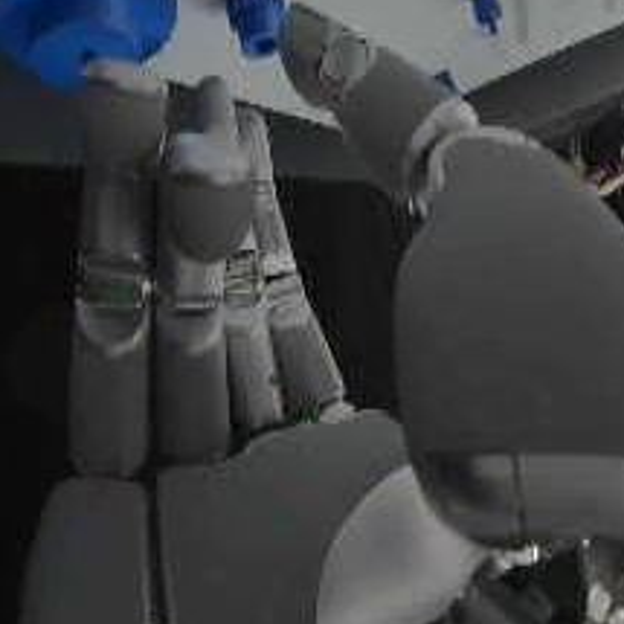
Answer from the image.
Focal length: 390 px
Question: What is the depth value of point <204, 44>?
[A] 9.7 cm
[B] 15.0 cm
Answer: B

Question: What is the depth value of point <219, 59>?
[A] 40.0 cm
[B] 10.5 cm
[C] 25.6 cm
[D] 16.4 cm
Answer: D

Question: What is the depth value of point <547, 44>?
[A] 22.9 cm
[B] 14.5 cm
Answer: A

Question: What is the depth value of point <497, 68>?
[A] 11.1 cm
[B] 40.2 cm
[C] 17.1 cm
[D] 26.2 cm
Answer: D

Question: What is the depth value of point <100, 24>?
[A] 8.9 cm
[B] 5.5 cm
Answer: A

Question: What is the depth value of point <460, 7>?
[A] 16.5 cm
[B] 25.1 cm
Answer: A

